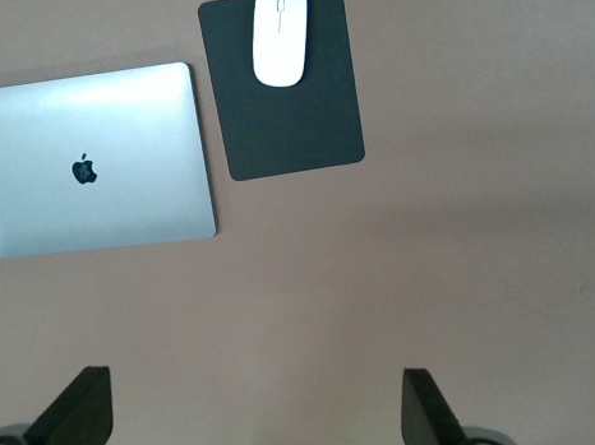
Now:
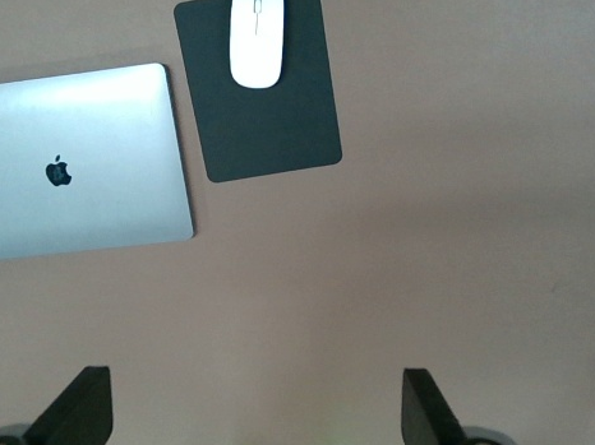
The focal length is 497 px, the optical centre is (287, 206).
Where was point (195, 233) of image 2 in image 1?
[218, 231]
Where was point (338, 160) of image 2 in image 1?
[361, 158]
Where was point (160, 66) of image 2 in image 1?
[184, 65]
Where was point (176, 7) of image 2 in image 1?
[200, 6]
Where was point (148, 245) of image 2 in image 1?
[171, 243]
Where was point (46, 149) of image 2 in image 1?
[73, 148]
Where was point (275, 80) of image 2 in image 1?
[297, 79]
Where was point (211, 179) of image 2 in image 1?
[233, 177]
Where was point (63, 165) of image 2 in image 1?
[89, 163]
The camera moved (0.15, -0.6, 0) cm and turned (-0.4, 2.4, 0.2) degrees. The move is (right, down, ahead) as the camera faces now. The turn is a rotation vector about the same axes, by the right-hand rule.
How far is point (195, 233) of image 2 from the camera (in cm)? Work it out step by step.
In image 1: (218, 231)
Lens distortion: small
Corrected for the turn = (218, 231) rotated by (0.4, -2.4, -0.2) degrees = (197, 228)
Disparity in y = 228 − 233 = -5 px, too small to triangulate
Estimated depth ≈ 62.0 cm
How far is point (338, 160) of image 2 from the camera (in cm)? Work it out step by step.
In image 1: (361, 158)
Lens distortion: small
Corrected for the turn = (361, 158) rotated by (0.4, -2.4, -0.2) degrees = (340, 155)
Disparity in y = 155 − 160 = -5 px, too small to triangulate
Estimated depth ≈ 59.3 cm
